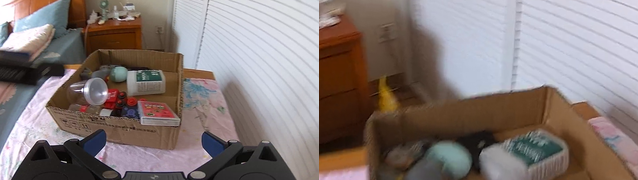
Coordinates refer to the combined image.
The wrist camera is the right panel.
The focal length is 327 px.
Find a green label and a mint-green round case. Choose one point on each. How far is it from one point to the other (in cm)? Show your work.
Green label: at (524, 160), depth ≈ 32.8 cm
Mint-green round case: at (449, 160), depth ≈ 37.7 cm
Difference in the image plane ≈ 7.7 cm
Depth difference = 37.7 - 32.8 = 4.9 cm
Total distance = √(difference in the image plane² + depth difference²) = √(7.7² + 4.9²) = 9.1 cm
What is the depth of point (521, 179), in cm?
32.3
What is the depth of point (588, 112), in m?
0.502
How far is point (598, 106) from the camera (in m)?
0.621
